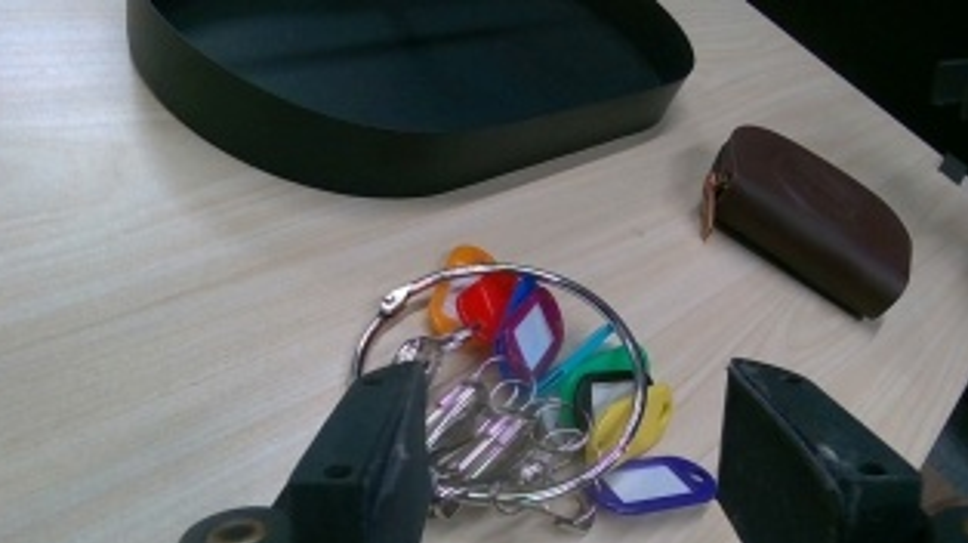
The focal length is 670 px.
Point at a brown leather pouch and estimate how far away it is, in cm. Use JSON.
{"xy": [787, 202], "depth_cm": 30.5}
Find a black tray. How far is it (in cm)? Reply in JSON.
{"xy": [368, 97], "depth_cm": 27.6}
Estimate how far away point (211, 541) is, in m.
0.067
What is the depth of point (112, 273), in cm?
18.2
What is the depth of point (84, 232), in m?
0.186
